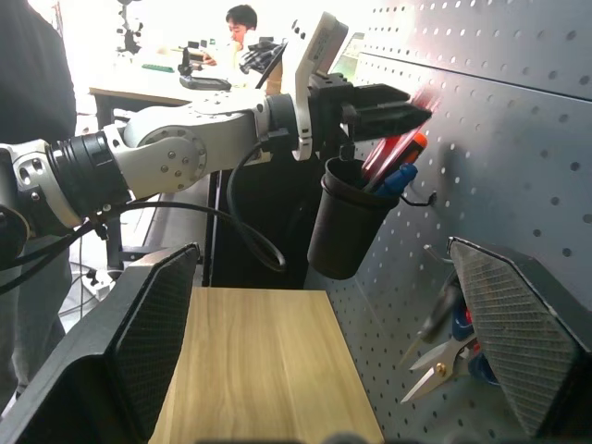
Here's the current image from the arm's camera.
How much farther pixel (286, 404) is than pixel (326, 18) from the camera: 19 centimeters.
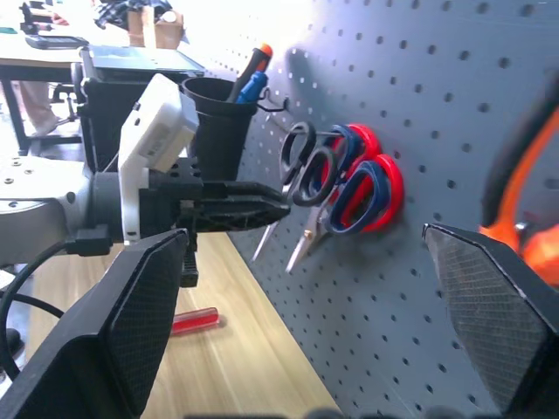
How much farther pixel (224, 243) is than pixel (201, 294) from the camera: 11 centimeters.
